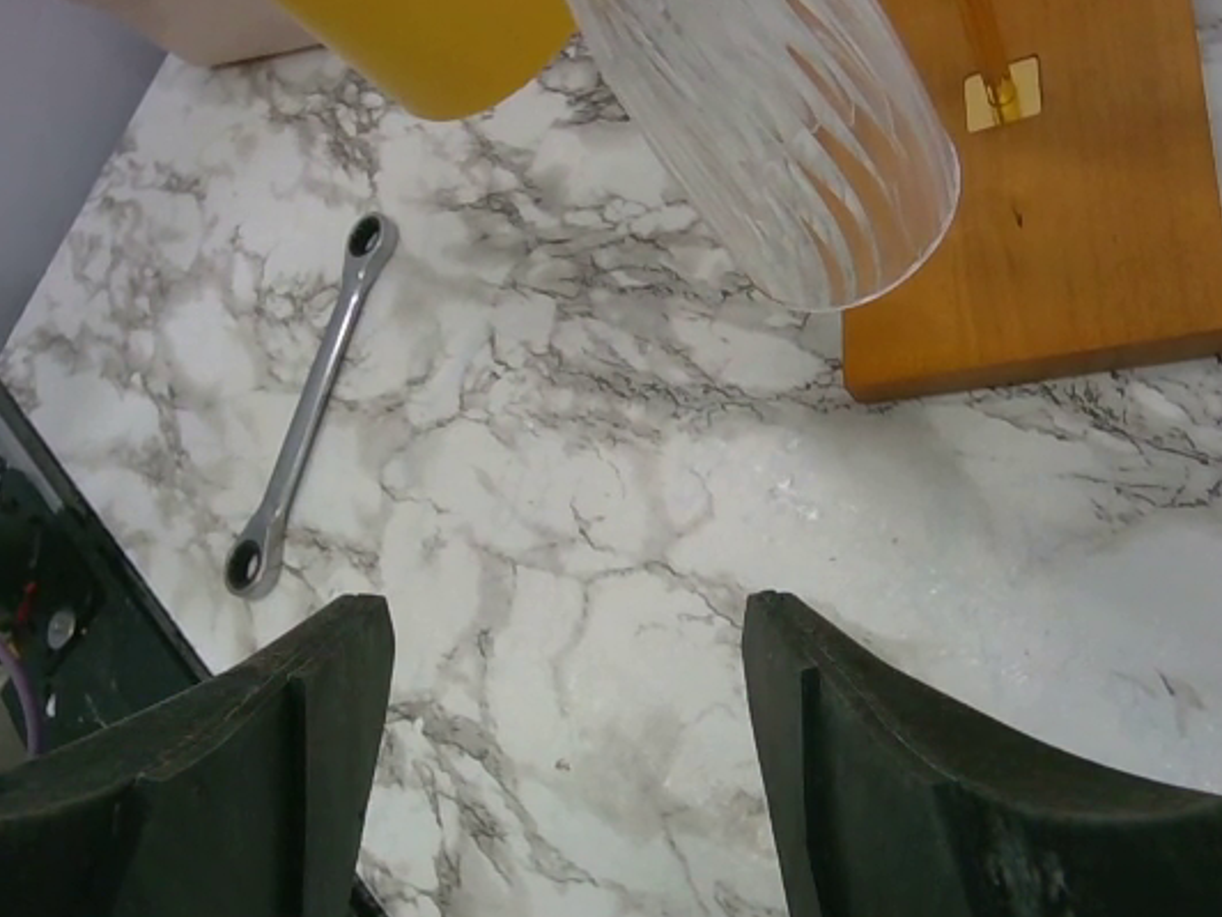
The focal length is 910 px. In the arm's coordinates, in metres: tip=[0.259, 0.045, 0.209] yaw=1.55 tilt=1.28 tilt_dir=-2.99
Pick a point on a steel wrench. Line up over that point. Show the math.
Steel wrench: pixel (253, 566)
Spot straight below the gripper: (885, 725)
Offset right in the picture ≈ -0.342 m
Offset up in the picture ≈ 0.113 m
Picture right, in the arm's axes = (cos(yaw), sin(yaw)) = (cos(1.55), sin(1.55)) = (0.021, 1.000)
Picture up, in the arm's axes = (-sin(yaw), cos(yaw)) = (-1.000, 0.021)
Move = offset right * picture right + offset up * picture up = -0.342 * (0.021, 1.000) + 0.113 * (-1.000, 0.021) = (-0.120, -0.340) m
Target = tip + move = (0.259, 0.045) + (-0.120, -0.340) = (0.139, -0.295) m
Distance to move = sqrt((-0.120)^2 + (-0.340)^2) = 0.361 m
Lined up before moving (within 0.02 m)? 0.361 >= 0.02, so no
